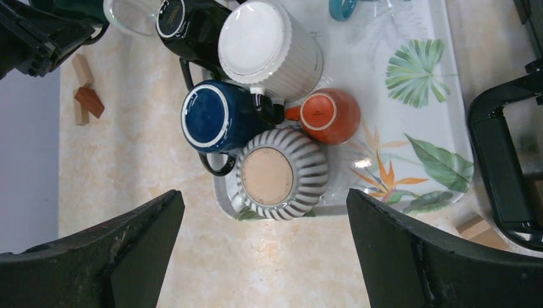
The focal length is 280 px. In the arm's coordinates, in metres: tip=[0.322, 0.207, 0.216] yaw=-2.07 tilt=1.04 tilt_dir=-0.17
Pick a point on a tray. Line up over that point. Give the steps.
Tray: at (404, 160)
Where the gripper would land: (348, 187)
Offset right in the image ≈ 0.062 m
Offset up in the image ≈ 0.029 m
Image right, in the arm's axes = (cos(yaw), sin(yaw)) = (cos(-2.07), sin(-2.07)) = (-0.479, -0.878)
Image up, in the arm's axes = (-sin(yaw), cos(yaw)) = (0.878, -0.479)
Move = offset right × image right + offset up × image up = 0.062 × (-0.479, -0.878) + 0.029 × (0.878, -0.479) = (-0.004, -0.068) m
Target = tip + move = (0.322, 0.207) + (-0.004, -0.068) = (0.318, 0.139) m
Distance to move = √((-0.004)² + (-0.068)²) = 0.068 m
Already lined up (within 0.02 m)? 0.068 ≥ 0.02, so no
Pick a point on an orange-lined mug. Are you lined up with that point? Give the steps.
Orange-lined mug: at (326, 113)
Where the gripper would land: (348, 187)
Offset right in the image ≈ -0.004 m
Offset up in the image ≈ 0.073 m
Image right, in the arm's axes = (cos(yaw), sin(yaw)) = (cos(-2.07), sin(-2.07)) = (-0.479, -0.878)
Image up, in the arm's axes = (-sin(yaw), cos(yaw)) = (0.878, -0.479)
Move = offset right × image right + offset up × image up = -0.004 × (-0.479, -0.878) + 0.073 × (0.878, -0.479) = (0.066, -0.031) m
Target = tip + move = (0.322, 0.207) + (0.066, -0.031) = (0.388, 0.176) m
Distance to move = √(0.066² + (-0.031)²) = 0.073 m
Lined up (within 0.02 m)? 0.073 ≥ 0.02, so no
